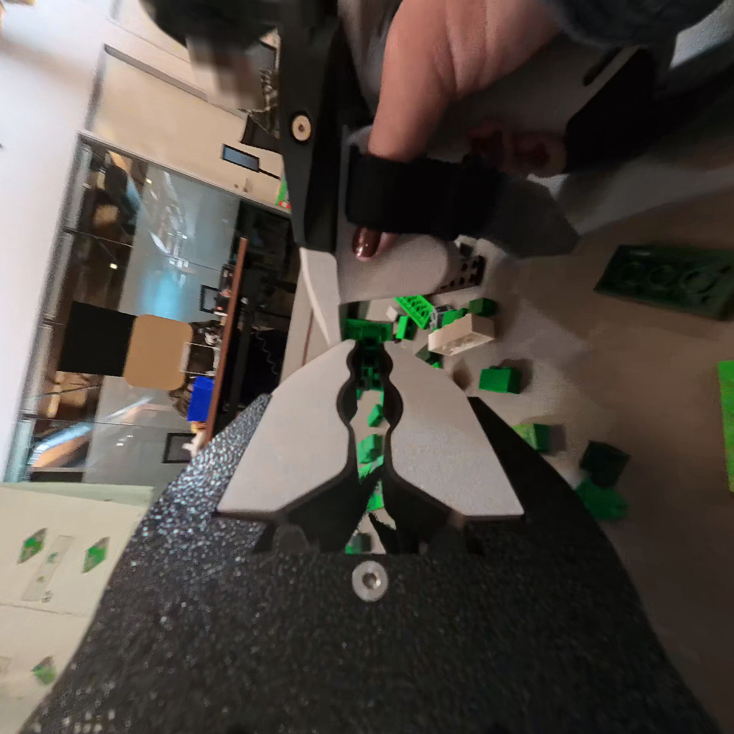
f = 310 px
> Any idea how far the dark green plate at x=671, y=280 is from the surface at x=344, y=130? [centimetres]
Estimated: 10.8 cm.
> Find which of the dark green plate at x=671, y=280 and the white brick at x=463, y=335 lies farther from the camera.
I think the white brick.
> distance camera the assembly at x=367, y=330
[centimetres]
Close to 13.3 cm.
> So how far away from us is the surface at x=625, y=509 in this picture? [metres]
Somewhere near 0.094 m.
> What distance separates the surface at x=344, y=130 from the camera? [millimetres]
Looks like 100 mm.
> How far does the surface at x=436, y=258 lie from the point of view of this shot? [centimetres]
Estimated at 11.9 cm.
